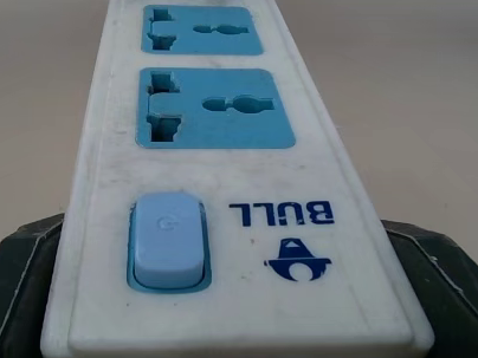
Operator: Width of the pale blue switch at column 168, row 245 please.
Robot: 11 millimetres
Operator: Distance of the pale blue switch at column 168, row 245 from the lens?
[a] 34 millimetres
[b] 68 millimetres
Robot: [b] 68 millimetres
